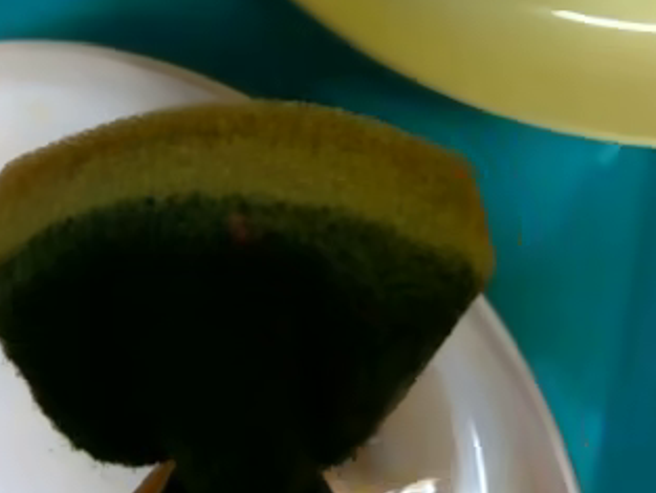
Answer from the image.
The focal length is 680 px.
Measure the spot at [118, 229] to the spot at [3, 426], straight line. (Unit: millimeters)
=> 121
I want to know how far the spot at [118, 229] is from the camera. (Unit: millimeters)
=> 67
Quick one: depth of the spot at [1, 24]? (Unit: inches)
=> 5.1
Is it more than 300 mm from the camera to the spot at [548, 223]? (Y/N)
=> N
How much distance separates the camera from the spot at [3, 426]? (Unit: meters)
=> 0.161
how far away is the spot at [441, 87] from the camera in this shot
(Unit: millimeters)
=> 118
